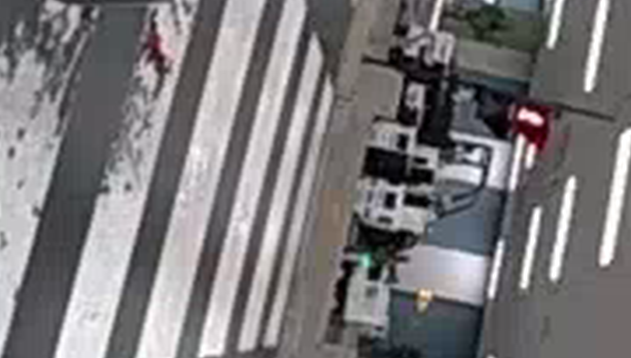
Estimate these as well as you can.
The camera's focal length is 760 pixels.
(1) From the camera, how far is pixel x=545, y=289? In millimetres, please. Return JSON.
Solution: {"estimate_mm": 8713}
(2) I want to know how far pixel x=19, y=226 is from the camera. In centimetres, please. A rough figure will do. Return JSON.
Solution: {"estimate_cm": 215}
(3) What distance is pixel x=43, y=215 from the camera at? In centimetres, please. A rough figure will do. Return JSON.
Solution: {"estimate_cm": 226}
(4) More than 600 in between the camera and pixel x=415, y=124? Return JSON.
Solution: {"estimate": false}
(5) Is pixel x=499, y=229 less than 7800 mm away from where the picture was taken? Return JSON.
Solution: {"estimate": false}
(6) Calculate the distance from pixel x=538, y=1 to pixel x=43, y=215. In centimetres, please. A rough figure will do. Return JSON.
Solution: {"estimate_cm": 1181}
